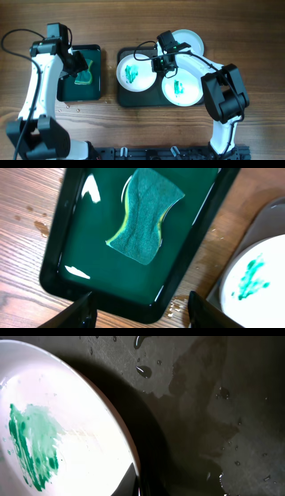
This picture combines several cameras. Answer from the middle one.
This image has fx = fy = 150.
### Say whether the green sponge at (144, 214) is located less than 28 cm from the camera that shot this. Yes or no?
Yes

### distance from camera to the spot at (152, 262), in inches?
9.3 in

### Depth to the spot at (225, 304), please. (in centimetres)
25.5 cm

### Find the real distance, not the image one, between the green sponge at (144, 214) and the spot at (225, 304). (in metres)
0.215 m

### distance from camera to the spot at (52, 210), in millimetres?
211 mm

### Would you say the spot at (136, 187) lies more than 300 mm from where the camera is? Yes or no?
No

